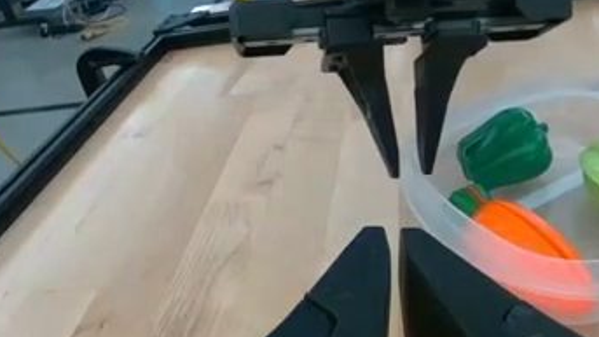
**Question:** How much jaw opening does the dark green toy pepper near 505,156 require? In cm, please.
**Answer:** 5.6cm

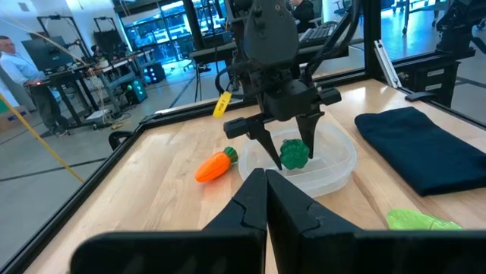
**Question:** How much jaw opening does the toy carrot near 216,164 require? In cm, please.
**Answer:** 3.7cm

